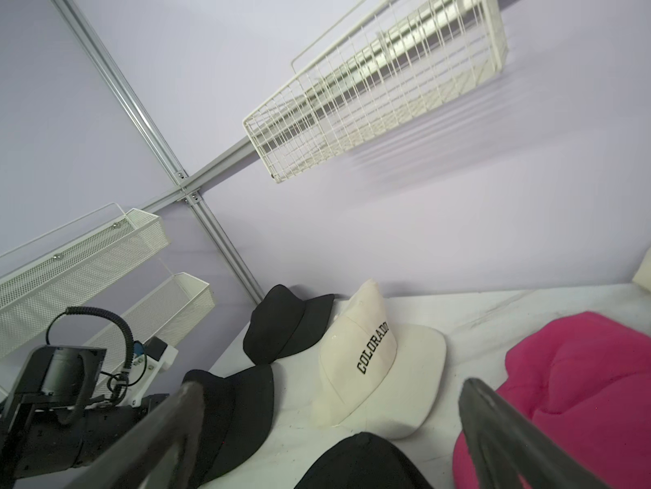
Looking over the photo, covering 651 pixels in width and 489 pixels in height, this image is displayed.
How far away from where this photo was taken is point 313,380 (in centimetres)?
50.1

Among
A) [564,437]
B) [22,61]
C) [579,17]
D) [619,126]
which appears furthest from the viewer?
[22,61]

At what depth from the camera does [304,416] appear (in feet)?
1.47

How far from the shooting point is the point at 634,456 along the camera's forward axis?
0.640 ft

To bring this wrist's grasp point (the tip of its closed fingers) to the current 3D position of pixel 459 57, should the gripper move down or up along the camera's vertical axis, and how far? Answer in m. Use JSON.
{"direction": "up", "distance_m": 0.266}

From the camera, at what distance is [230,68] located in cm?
50.0

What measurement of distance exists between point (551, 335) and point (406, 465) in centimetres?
21.5

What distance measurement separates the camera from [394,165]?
45.6 centimetres

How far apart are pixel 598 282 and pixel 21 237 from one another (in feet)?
3.24

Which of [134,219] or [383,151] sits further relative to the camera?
[134,219]

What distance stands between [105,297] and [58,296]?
150 millimetres

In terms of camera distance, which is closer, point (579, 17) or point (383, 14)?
point (579, 17)

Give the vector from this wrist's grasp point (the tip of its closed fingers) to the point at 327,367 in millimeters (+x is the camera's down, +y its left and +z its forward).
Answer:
(125, -1, 325)

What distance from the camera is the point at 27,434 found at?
291 millimetres

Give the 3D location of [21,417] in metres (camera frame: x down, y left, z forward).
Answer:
(0.168, 0.317, 0.292)

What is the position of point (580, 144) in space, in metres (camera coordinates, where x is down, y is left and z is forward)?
(-0.114, -0.312, 0.327)

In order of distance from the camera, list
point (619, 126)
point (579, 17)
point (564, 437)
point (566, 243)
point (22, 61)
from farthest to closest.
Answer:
point (22, 61) → point (566, 243) → point (619, 126) → point (579, 17) → point (564, 437)

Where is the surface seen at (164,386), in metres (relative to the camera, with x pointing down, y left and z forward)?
(0.324, 0.395, 0.681)

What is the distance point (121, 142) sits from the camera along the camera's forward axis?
2.199ft

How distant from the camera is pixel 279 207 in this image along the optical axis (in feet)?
2.11

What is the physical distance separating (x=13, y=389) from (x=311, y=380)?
14.87 inches

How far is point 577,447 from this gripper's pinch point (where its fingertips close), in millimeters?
252

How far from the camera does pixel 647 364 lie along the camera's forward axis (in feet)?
0.79

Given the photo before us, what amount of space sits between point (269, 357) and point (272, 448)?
185mm

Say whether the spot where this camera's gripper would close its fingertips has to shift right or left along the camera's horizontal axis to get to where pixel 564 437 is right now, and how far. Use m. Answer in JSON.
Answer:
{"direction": "right", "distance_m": 0.195}

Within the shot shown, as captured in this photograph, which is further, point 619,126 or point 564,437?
point 619,126

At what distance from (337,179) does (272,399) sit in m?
0.39
